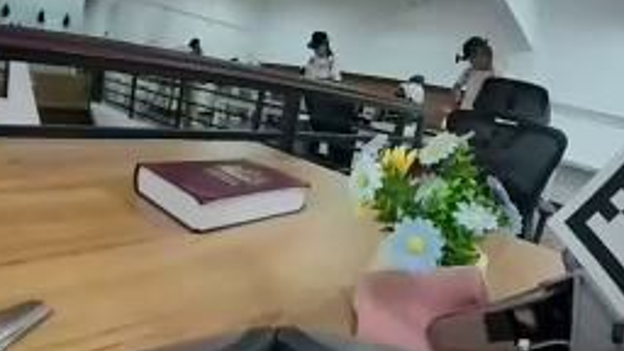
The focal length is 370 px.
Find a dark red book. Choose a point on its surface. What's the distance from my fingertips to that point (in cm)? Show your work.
Where the fingertips would meet: at (298, 318), depth: about 11.0 cm
Dark red book: at (201, 193), depth: about 44.5 cm
Forward = object depth - fingertip depth = 44.5 - 11.0 = 33.5 cm
Right of the fingertips: about -9.7 cm
Down from the fingertips: about 0.1 cm
Distance = sqrt(forward^2 + right^2 + down^2) = sqrt(33.5^2 + (-9.7)^2 + 0.1^2) = 34.9 cm
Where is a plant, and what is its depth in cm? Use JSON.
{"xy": [435, 203], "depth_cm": 29.1}
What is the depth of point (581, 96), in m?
4.130
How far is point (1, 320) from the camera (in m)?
0.211
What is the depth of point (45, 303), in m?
0.245
